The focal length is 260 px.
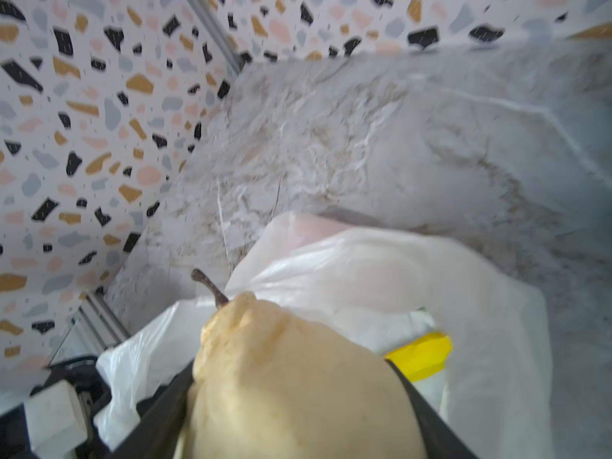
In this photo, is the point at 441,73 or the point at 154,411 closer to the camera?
the point at 154,411

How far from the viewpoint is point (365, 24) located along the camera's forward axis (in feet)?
1.730

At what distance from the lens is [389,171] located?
0.425 meters

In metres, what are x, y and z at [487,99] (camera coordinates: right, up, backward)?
(0.274, 0.185, -0.406)

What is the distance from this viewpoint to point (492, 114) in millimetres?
394

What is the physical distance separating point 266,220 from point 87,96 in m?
0.479

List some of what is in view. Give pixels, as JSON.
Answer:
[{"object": "beige pear", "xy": [287, 381]}]

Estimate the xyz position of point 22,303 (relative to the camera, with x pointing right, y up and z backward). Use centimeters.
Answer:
(-62.9, -15.3, -53.2)

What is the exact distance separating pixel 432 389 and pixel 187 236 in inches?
19.99

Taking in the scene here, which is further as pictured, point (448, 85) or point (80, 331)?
point (80, 331)

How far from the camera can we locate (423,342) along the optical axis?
11.66 inches

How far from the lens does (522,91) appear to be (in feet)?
1.278

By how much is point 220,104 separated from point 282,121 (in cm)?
32.6

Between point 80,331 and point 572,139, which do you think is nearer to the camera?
point 572,139

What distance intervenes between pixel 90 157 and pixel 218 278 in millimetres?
417

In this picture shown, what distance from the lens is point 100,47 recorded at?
525 millimetres

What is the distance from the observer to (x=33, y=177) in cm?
49.5

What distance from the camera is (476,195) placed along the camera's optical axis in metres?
0.359
